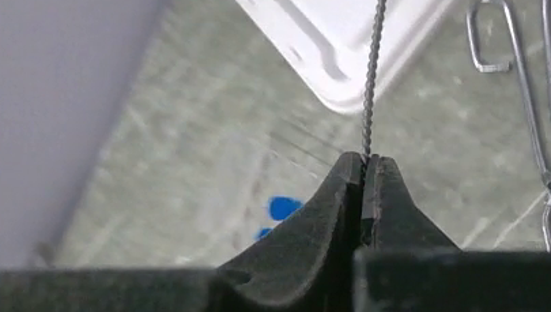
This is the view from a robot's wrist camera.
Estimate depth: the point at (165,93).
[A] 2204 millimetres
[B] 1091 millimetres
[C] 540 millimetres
C
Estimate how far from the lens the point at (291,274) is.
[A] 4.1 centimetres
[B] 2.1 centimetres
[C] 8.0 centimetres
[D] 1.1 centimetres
C
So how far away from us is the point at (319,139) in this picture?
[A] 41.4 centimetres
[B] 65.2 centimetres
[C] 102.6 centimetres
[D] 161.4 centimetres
A
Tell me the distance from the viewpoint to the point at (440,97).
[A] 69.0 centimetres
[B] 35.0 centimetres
B
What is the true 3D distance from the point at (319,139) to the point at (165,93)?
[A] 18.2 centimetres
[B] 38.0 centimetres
A
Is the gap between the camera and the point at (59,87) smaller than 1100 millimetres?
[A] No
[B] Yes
B
